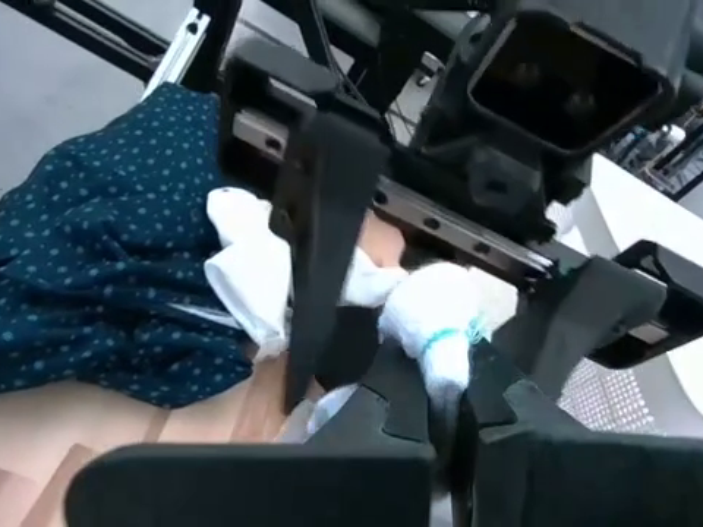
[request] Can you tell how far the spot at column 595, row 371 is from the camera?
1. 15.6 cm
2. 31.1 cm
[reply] 2
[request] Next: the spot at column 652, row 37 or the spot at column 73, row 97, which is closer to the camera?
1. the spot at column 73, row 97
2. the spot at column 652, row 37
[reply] 2
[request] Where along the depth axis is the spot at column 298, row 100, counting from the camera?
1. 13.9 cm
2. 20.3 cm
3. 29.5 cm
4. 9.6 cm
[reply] 1
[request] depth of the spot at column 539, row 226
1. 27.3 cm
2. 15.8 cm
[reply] 2
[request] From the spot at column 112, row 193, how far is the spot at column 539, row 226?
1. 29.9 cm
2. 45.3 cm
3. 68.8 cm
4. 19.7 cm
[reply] 1
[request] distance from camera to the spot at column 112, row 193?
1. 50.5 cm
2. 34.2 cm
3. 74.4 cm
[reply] 2
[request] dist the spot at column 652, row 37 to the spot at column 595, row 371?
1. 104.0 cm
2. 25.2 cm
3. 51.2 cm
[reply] 2
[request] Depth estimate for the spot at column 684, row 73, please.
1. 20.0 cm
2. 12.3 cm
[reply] 2
